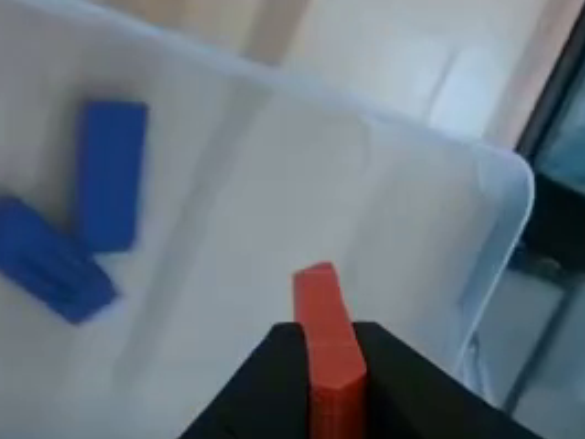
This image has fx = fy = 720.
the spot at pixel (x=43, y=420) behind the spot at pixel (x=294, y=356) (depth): 0.15 m
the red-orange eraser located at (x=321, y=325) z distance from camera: 0.10 m
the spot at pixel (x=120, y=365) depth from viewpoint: 0.25 m
